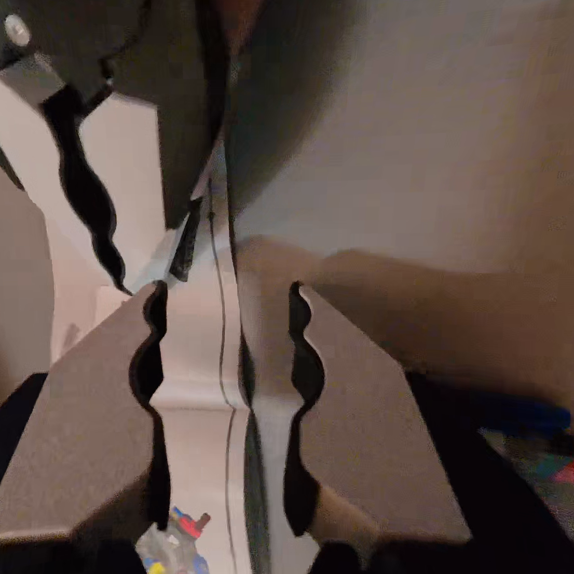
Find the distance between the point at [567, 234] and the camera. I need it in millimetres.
149 mm
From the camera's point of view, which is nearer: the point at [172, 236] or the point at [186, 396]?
the point at [172, 236]
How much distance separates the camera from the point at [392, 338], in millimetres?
163 mm
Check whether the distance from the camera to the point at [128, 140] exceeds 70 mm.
yes
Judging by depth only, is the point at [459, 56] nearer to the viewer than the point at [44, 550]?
no
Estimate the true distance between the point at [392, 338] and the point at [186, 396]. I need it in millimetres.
90 mm
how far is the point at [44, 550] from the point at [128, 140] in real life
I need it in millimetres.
100 mm
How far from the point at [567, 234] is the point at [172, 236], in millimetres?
126 mm
